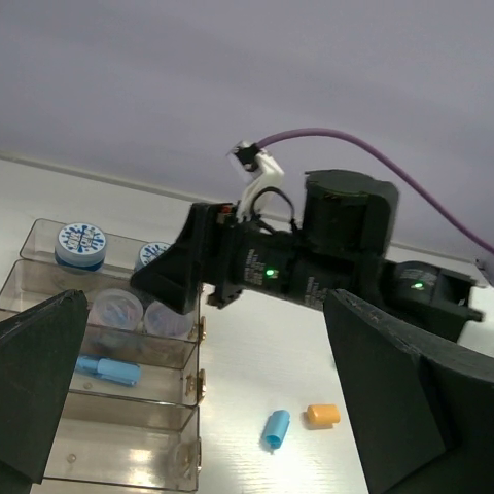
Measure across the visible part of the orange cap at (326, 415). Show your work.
True size ~ 4.2 cm
Opposite edges: (307, 415), (339, 415)
Apparent size = 339 - 307 = 32 px
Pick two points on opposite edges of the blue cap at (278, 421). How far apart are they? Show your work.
True size ~ 4.4 cm
Opposite edges: (269, 444), (284, 409)
Apparent size = sqrt((284 - 269)**2 + (444 - 409)**2) = 38 px
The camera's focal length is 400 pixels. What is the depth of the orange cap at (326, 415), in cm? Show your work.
Distance from the camera = focal length * true size / apparent size = 400 * 4.2 / 32 = 52.5 cm
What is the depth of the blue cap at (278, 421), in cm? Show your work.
Distance from the camera = focal length * true size / apparent size = 400 * 4.4 / 38 = 46.3 cm
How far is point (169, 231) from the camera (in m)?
0.687
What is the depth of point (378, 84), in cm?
68.6
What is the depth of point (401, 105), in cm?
71.4
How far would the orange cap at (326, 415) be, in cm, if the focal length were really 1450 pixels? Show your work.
Distance from the camera = focal length * true size / apparent size = 1450 * 4.2 / 32 = 190.3 cm
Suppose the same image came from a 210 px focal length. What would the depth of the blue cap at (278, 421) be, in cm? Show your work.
Distance from the camera = focal length * true size / apparent size = 210 * 4.4 / 38 = 24.3 cm
